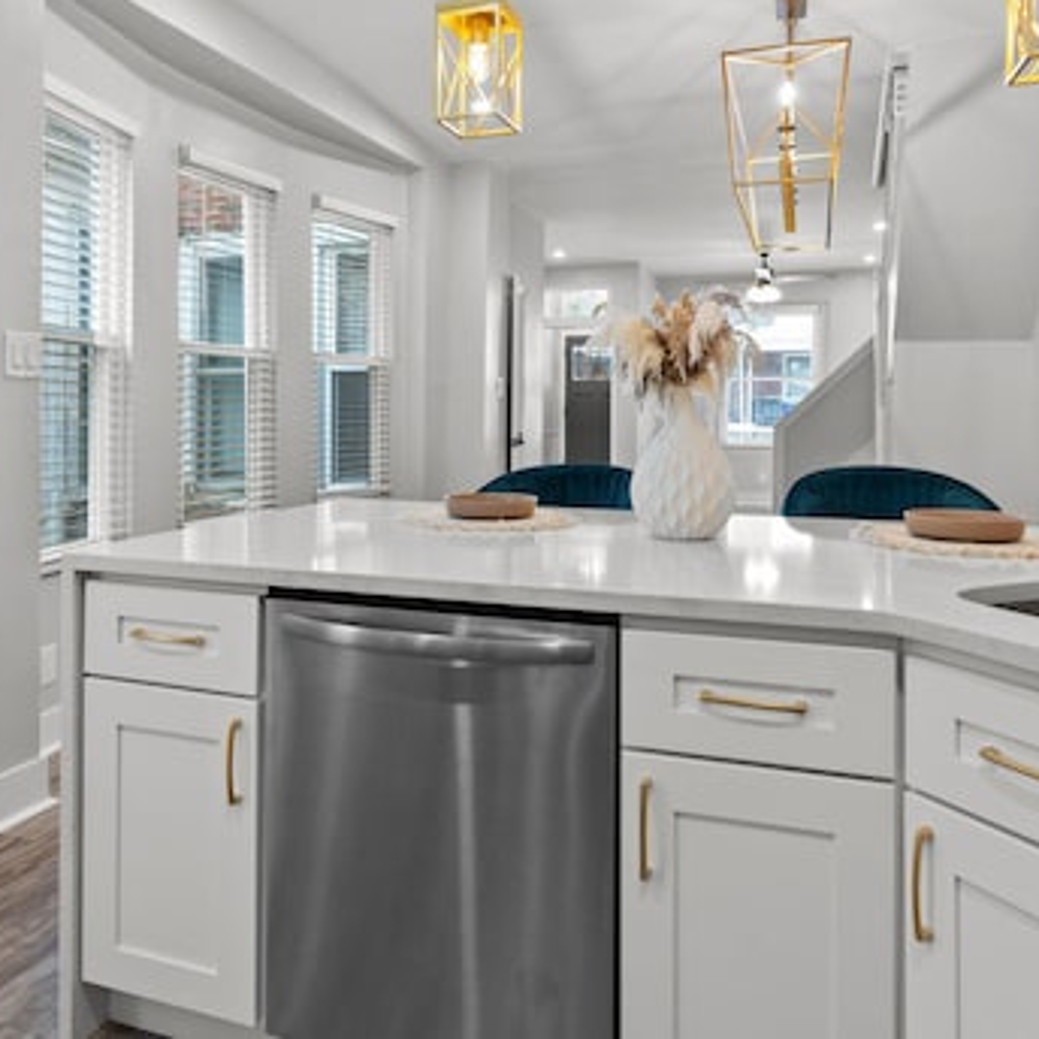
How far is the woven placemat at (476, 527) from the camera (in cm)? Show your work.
Edges: (401, 521), (573, 517)
True size ~ 36.4 cm
Size in the image = sqrt((573 - 401)**2 + (521 - 517)**2) = 172 px
Focal length ~ 990 px
Depth = focal length * true size / size in the image = 990 * 36.4 / 172 = 209.5 cm
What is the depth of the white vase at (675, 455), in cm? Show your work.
Edges: (682, 389), (682, 541)
True size ~ 29.1 cm
Size in the image = 541 - 389 = 152 px
Depth = focal length * true size / size in the image = 990 * 29.1 / 152 = 189.5 cm
